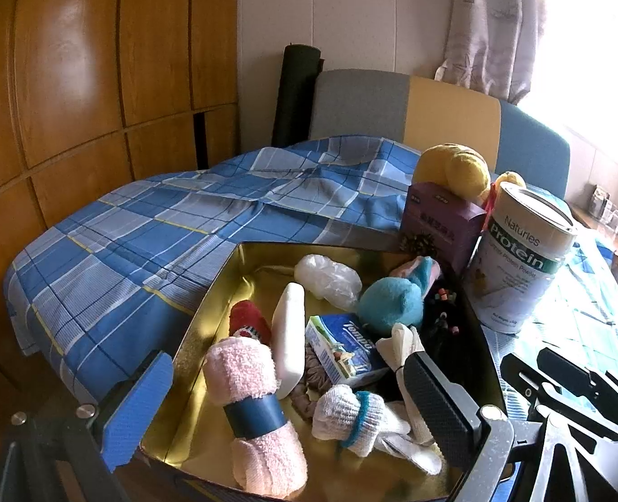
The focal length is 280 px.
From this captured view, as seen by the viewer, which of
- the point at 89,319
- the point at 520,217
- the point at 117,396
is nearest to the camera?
the point at 117,396

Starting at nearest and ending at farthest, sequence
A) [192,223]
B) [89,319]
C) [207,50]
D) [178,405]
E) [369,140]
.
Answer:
1. [178,405]
2. [89,319]
3. [192,223]
4. [369,140]
5. [207,50]

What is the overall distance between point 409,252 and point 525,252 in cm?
16.8

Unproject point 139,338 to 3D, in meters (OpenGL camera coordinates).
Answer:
(-0.191, -0.097, -0.259)

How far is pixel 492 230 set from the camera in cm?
28.4

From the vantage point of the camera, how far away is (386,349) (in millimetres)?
217

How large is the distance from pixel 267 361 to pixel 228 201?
1.409 feet

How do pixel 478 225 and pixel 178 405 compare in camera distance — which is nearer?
pixel 178 405

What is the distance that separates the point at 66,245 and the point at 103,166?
410mm

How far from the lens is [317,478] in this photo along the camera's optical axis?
6.26 inches

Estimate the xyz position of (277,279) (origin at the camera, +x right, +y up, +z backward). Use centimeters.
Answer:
(-4.0, -3.7, -35.7)

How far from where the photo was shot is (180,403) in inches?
7.46

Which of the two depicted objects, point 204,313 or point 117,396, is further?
point 204,313

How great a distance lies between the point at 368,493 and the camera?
0.15 meters

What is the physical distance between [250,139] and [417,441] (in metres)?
1.52

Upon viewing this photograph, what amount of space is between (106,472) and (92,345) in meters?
0.29

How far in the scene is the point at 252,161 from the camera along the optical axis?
0.78 m

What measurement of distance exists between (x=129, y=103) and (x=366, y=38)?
1023mm

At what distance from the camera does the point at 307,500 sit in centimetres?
14.2

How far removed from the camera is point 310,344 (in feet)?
0.77

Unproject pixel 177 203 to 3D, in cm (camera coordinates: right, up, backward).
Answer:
(-28.9, 11.1, -56.2)

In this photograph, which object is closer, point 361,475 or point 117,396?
point 117,396

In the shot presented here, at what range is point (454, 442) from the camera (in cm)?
6.3
